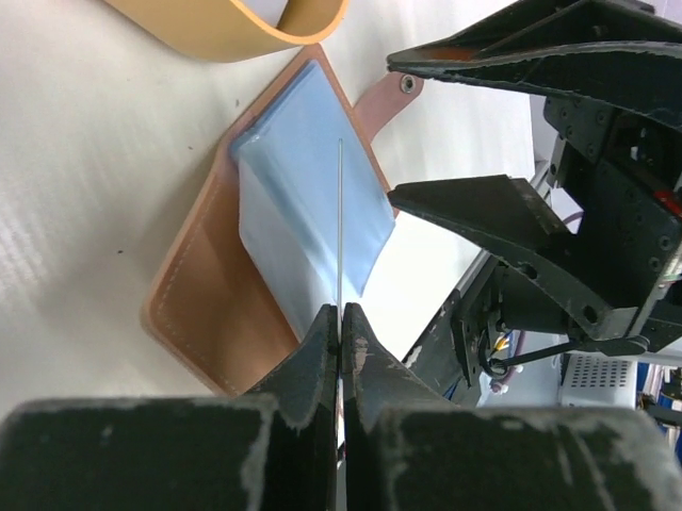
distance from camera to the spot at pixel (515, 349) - 0.459 meters
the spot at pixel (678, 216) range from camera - 0.154 meters
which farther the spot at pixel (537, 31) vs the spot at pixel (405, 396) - the spot at pixel (537, 31)
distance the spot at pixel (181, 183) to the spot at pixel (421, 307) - 0.201 meters
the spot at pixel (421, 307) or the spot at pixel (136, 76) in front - the spot at pixel (136, 76)
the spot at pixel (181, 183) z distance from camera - 0.154 meters
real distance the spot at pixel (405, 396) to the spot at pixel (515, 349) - 0.423 meters
